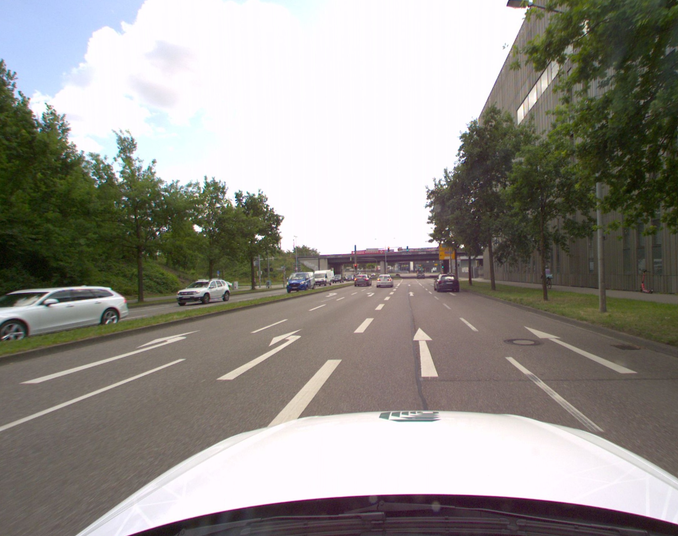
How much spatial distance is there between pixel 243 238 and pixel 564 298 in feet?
126

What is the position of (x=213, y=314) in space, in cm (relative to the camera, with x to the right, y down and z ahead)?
(-453, 174, 1477)

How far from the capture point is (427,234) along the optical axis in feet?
142

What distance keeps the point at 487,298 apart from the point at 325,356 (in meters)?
16.2

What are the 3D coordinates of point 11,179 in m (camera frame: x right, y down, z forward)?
(-13.99, -3.80, 18.97)

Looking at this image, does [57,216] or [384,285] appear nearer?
[57,216]

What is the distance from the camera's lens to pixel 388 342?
7.96 meters

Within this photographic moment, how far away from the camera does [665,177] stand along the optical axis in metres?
7.80

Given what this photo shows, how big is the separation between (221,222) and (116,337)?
92.9 ft

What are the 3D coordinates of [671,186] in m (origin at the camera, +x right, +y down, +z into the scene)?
(8.56, -2.09, 8.02)

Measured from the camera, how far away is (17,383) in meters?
6.14

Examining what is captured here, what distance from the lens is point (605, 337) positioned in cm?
726

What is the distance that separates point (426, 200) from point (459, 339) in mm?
20825

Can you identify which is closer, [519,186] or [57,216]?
[519,186]

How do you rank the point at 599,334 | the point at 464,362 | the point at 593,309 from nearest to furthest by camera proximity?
the point at 464,362 → the point at 599,334 → the point at 593,309

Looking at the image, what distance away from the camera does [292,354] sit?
23.8ft

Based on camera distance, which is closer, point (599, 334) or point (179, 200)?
point (599, 334)

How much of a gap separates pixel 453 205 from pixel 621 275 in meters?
11.3

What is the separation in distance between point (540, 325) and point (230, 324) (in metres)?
9.35

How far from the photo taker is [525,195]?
1450cm

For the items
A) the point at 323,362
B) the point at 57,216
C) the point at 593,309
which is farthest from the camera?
the point at 57,216

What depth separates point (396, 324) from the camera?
10825mm

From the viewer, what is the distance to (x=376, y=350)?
7.18 m
